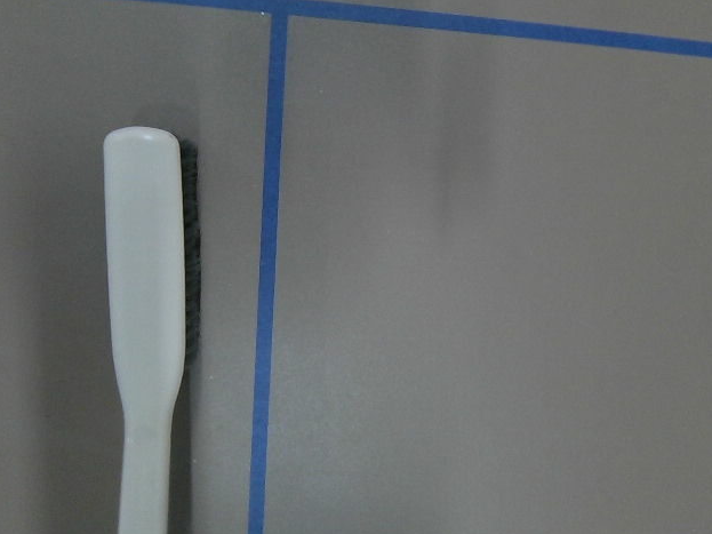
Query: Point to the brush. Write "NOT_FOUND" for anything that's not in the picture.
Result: 144,310
